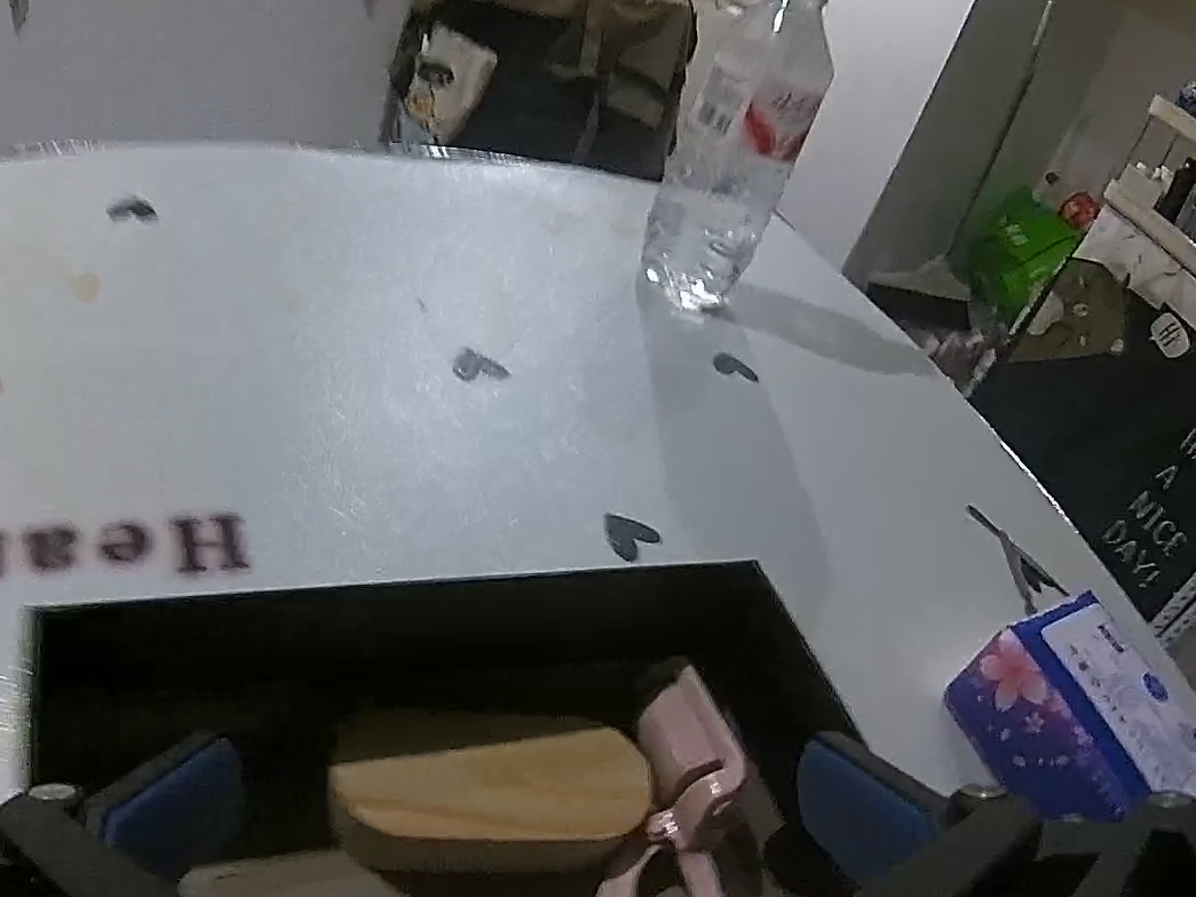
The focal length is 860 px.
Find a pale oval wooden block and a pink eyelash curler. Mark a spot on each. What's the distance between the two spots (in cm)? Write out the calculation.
Pale oval wooden block: pixel (428, 793), depth ≈ 21.0 cm
Pink eyelash curler: pixel (695, 756), depth ≈ 22.9 cm
Offset in the image plane ≈ 7.2 cm
Depth offset = 22.9 - 21.0 = 1.9 cm
Distance = √(offset in the image plane² + depth offset²) = √(7.2² + 1.9²) = 7.4 cm
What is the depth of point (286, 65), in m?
1.088
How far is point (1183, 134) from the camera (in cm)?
105.2
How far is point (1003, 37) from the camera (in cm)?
135.3
